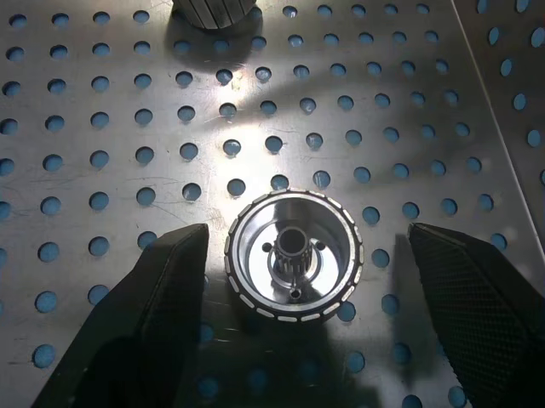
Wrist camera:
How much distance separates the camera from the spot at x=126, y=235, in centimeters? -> 10.9 centimeters
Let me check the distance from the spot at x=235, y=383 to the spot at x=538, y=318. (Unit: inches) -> 2.9 inches
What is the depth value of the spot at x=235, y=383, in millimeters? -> 94 millimeters
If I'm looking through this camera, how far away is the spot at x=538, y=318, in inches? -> 2.3 inches
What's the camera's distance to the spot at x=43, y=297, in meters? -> 0.102 meters
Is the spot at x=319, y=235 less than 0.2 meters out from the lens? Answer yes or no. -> Yes
